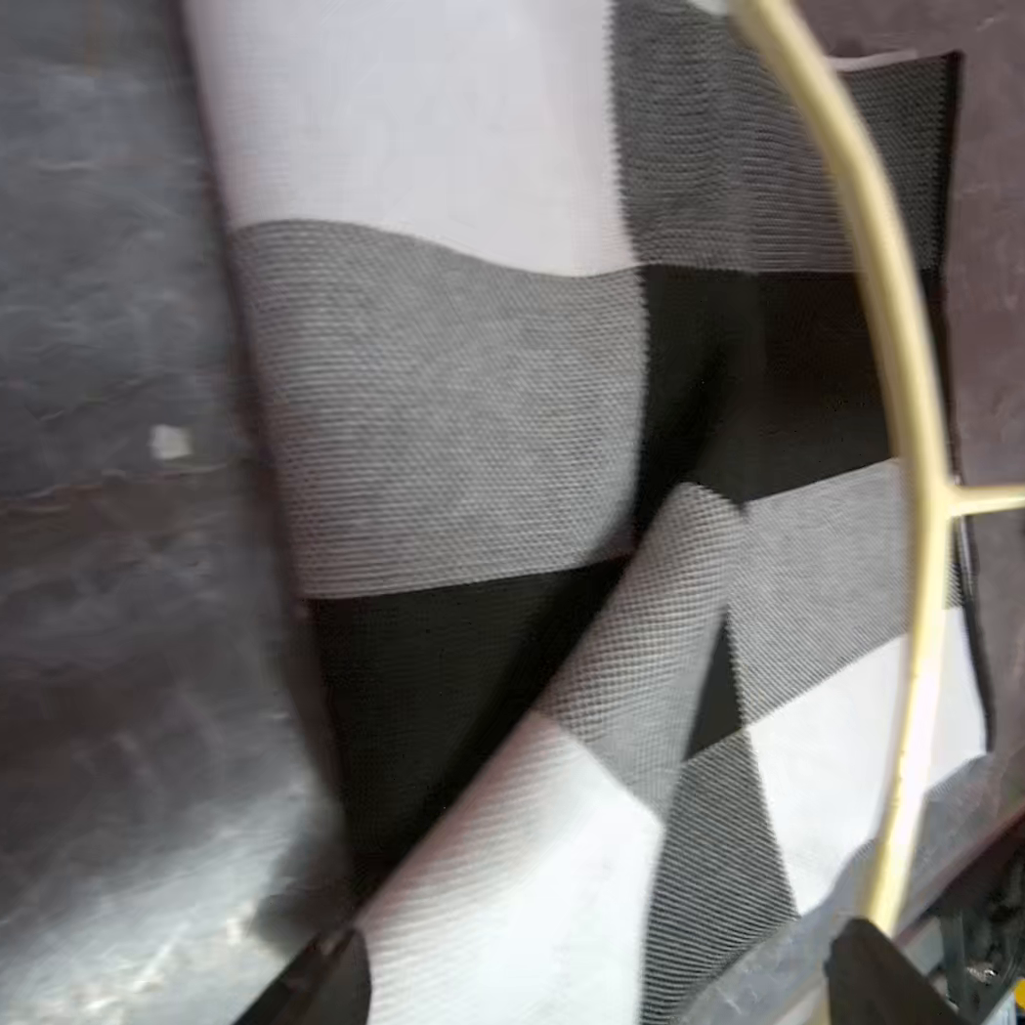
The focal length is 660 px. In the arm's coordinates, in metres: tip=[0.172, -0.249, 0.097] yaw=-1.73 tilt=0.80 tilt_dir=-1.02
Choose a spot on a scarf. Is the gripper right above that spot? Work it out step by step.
Scarf: at (507, 912)
Where the gripper would land: (395, 811)
Offset right in the picture ≈ 0.015 m
Offset up in the picture ≈ -0.016 m
Picture right, in the arm's axes = (cos(yaw), sin(yaw)) = (cos(-1.73), sin(-1.73)) = (-0.159, -0.987)
Picture up, in the arm's axes = (-sin(yaw), cos(yaw)) = (0.987, -0.159)
Move = offset right × picture right + offset up × picture up = 0.015 × (-0.159, -0.987) + (-0.016) × (0.987, -0.159) = (-0.018, -0.012) m
New position = tip + move = (0.172, -0.249) + (-0.018, -0.012) = (0.154, -0.261) m
Length of the move = √((-0.018)² + (-0.012)²) = 0.022 m
Lined up (within 0.02 m)? 0.022 ≥ 0.02, so no
